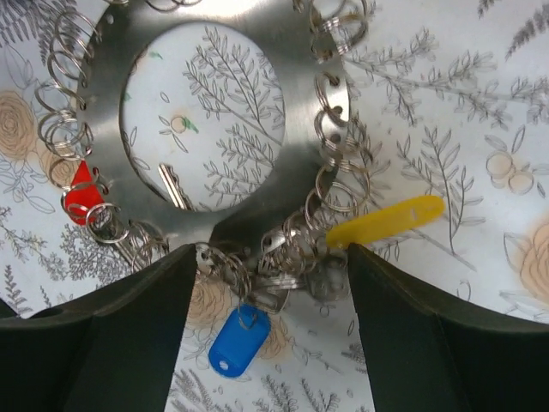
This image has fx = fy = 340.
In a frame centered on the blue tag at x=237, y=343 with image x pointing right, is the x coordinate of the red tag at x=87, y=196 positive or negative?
negative
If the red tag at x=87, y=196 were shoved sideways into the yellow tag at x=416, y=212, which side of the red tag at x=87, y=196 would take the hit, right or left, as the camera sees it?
right
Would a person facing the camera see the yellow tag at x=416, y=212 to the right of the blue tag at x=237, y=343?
no
